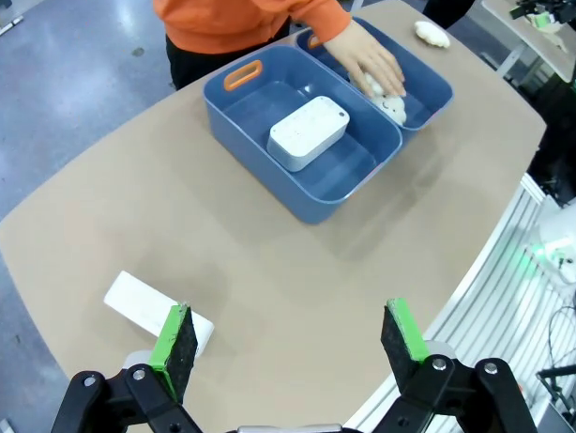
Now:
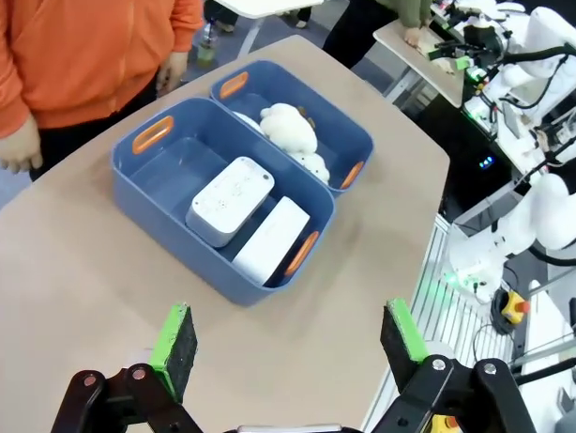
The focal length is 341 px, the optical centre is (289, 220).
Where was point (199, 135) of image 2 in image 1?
[286, 79]
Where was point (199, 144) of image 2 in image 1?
[287, 86]
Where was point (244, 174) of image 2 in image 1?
[321, 110]
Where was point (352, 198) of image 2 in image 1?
[434, 147]
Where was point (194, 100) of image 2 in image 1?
[280, 48]
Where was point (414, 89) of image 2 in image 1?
[533, 66]
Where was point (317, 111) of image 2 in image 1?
[404, 64]
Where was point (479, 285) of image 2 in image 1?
[566, 261]
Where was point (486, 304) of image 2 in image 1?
[571, 285]
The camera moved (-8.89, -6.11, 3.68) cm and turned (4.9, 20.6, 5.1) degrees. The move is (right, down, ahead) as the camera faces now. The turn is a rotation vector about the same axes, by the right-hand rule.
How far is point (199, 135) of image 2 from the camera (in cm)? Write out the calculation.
Match in image 1: (286, 79)
Lens distortion: too large to triangulate
Estimated depth ≈ 54.7 cm
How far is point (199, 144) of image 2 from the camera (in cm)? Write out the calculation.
Match in image 1: (287, 86)
Lens distortion: too large to triangulate
Estimated depth ≈ 55.1 cm
